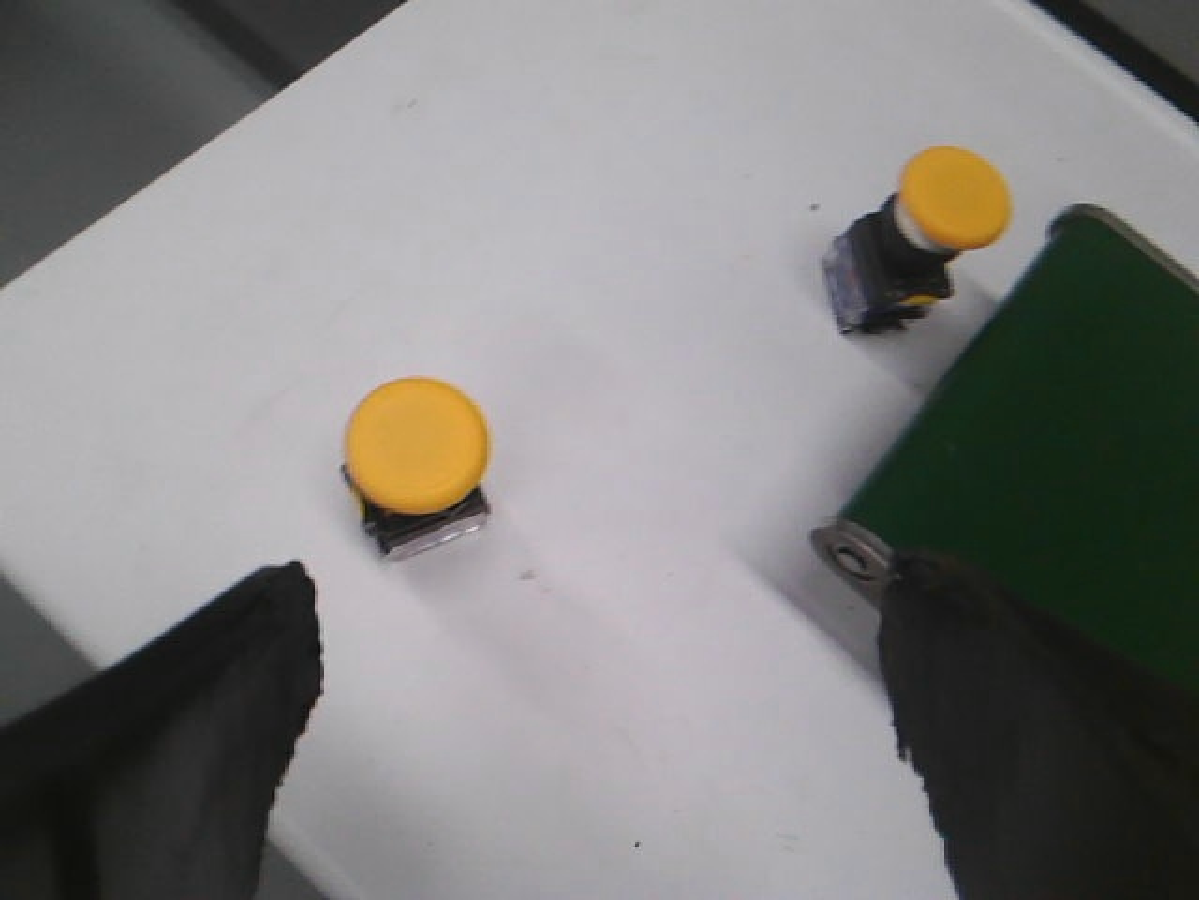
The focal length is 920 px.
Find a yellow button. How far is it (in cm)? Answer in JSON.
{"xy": [418, 445], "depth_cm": 24.1}
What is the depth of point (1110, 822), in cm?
7.1
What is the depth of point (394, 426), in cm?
24.2
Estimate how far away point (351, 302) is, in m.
0.334
